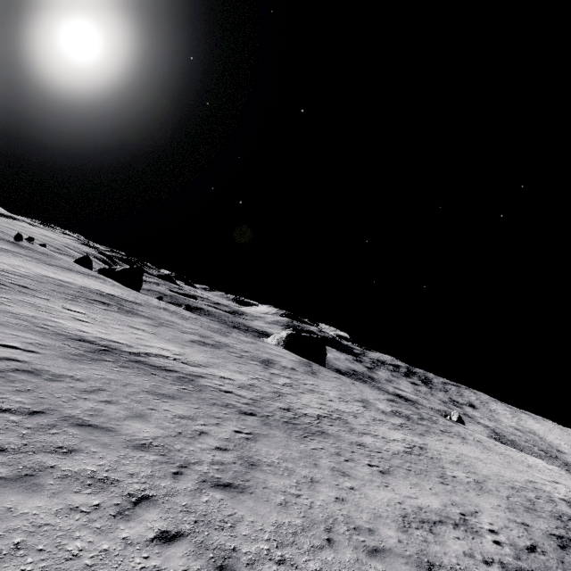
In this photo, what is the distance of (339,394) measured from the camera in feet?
97.9

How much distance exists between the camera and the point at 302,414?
57.1 feet

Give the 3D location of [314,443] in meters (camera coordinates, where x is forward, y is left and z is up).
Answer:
(13.20, -1.34, -7.32)

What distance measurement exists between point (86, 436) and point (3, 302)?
1591 cm

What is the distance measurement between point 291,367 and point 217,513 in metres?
31.0

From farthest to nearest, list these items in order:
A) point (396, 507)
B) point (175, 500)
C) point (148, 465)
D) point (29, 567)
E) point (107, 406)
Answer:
1. point (396, 507)
2. point (107, 406)
3. point (148, 465)
4. point (175, 500)
5. point (29, 567)

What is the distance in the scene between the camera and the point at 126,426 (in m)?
8.58

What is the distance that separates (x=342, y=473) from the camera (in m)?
11.2

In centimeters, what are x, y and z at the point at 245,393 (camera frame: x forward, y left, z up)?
(1722, 239, -654)

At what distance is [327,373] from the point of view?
43812mm

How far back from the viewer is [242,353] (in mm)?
33156

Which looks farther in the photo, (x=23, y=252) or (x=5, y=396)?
(x=23, y=252)

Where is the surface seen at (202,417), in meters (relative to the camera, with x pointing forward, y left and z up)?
(11.41, 3.34, -5.26)

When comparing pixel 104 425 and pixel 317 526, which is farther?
pixel 104 425

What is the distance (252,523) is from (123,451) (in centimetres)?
373

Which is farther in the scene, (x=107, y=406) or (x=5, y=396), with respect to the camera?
(x=107, y=406)

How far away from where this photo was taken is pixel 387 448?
17.0 metres

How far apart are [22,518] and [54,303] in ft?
73.6

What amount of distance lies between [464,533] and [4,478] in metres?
13.4

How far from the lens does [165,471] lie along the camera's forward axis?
7.21 m

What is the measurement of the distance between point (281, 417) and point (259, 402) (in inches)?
67.8

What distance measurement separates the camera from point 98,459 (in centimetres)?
673

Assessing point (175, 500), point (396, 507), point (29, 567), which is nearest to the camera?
point (29, 567)
